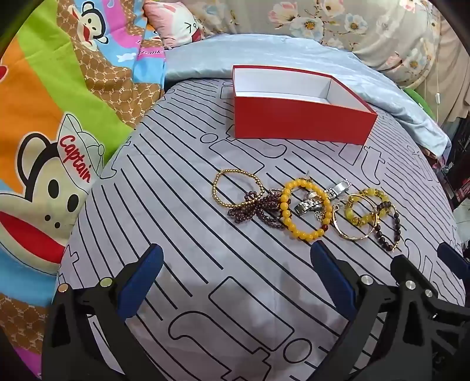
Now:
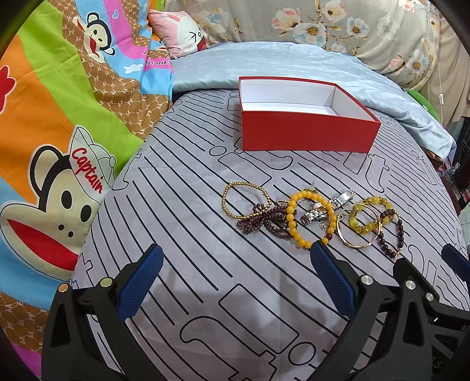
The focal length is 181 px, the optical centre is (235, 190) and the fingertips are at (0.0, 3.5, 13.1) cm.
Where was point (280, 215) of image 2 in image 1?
[274, 204]
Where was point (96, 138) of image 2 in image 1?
[85, 126]
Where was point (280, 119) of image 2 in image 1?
[274, 106]
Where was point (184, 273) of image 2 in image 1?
[173, 266]
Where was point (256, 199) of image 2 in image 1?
[248, 187]
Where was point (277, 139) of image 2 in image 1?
[270, 127]
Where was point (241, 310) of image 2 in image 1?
[232, 304]
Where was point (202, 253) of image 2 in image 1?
[191, 244]
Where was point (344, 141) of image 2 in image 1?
[339, 131]
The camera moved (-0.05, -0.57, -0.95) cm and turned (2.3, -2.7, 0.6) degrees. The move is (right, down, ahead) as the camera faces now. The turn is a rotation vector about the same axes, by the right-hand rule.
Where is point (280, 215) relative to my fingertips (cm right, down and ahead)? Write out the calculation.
Same point in image 1: (274, 204)
Lens distortion: small
Without the rotation = (274, 204) rotated by (-2.3, 2.7, -0.6) degrees = (283, 211)
Disparity in y = 211 - 215 = -4 px, too small to triangulate
Depth: about 18.9 cm
Right of the camera: about 4.9 cm
Down from the camera: about 2.7 cm
From the fingertips = (right, down, depth) - fingertips = (4.9, 2.7, 18.9) - (0.0, 3.5, 13.1) = (4.9, -0.8, 5.8) cm
Would closing now pinch that exact spot? no
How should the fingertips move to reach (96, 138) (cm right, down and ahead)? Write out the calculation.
Same point in image 1: (85, 126)
Lens distortion: too large to triangulate
Depth: about 21.9 cm
Right of the camera: about -22.4 cm
Down from the camera: about -8.4 cm
From the fingertips = (right, down, depth) - fingertips = (-22.4, -8.4, 21.9) - (0.0, 3.5, 13.1) = (-22.4, -11.9, 8.8) cm
Would closing now pinch that exact spot? no
